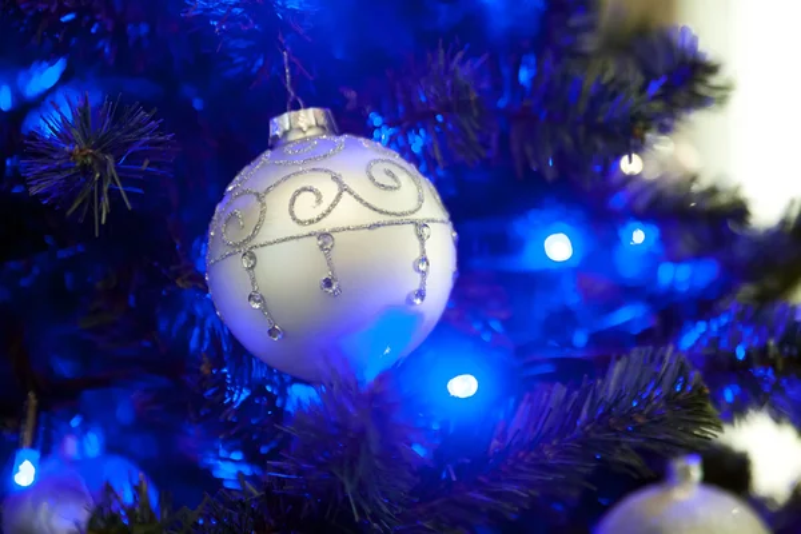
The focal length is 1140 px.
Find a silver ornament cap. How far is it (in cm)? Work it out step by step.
Location: (301, 126)
Endpoints: (270, 132), (333, 119)
Span in the image = √((333 - 270)² + (132 - 119)²) = 64 px
True span ≈ 2.2 cm
Distance = focal length × true span / span in the image = 1140 × 2.2 / 64 = 39.2 cm
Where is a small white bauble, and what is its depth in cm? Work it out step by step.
Location: (330, 252)
Endpoints: (287, 114), (367, 378)
Span in the image = √((367 - 287)² + (378 - 114)²) = 276 px
True span ≈ 8.9 cm
Distance = focal length × true span / span in the image = 1140 × 8.9 / 276 = 36.8 cm
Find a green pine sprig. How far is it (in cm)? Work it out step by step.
Location: (94, 155)
Endpoints: (23, 174), (171, 135)
Span in the image = √((171 - 23)² + (174 - 135)²) = 153 px
True span ≈ 4.9 cm
Distance = focal length × true span / span in the image = 1140 × 4.9 / 153 = 36.5 cm
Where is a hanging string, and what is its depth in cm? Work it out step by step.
Location: (290, 84)
Endpoints: (285, 48), (291, 110)
Span in the image = √((291 - 285)² + (110 - 48)²) = 62 px
True span ≈ 2.2 cm
Distance = focal length × true span / span in the image = 1140 × 2.2 / 62 = 40.5 cm
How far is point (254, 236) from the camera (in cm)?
36.3
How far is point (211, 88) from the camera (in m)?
0.456
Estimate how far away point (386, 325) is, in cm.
36.7
